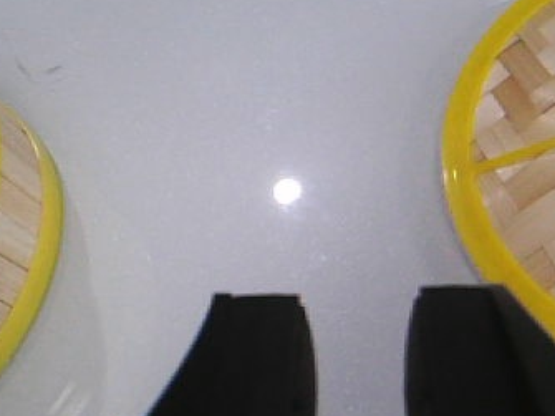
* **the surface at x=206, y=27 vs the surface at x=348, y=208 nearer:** the surface at x=348, y=208
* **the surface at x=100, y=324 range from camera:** 0.404 m
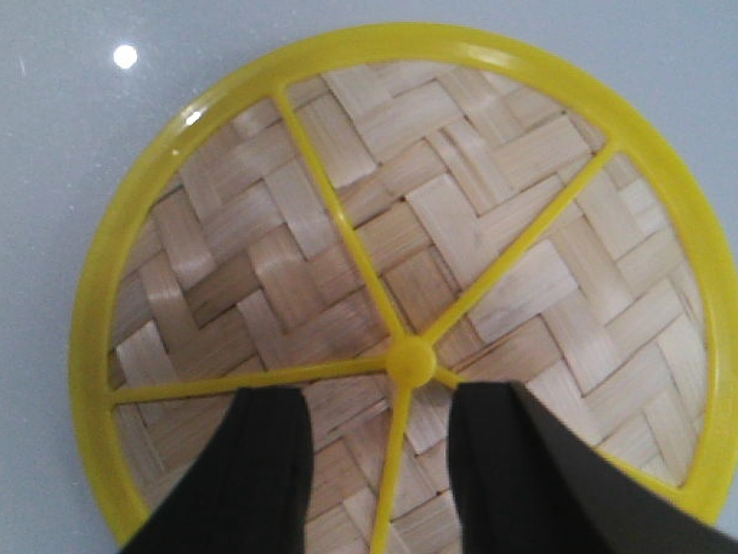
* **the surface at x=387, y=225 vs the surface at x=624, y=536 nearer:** the surface at x=624, y=536
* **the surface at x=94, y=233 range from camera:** 0.215 m
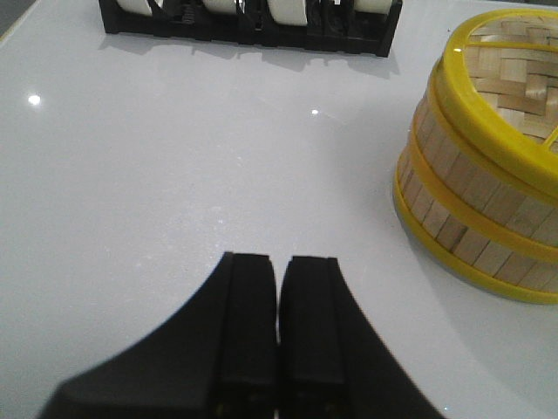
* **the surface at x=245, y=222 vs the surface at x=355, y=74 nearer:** the surface at x=245, y=222
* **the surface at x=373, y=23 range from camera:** 0.614 m
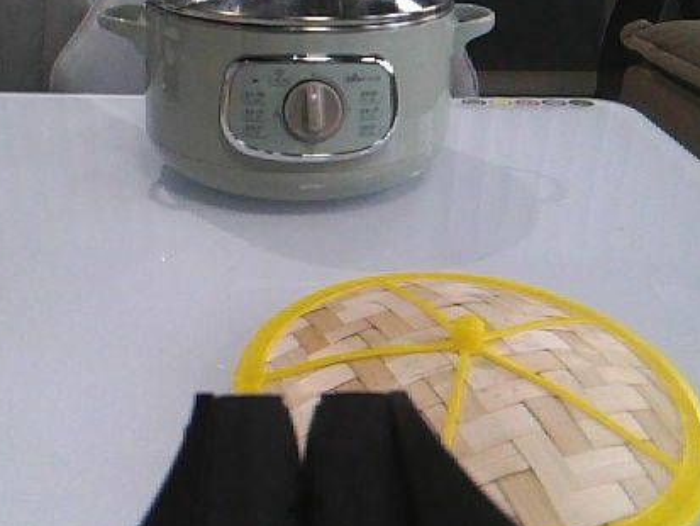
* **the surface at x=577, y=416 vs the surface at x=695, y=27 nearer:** the surface at x=577, y=416
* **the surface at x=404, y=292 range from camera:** 0.458 m
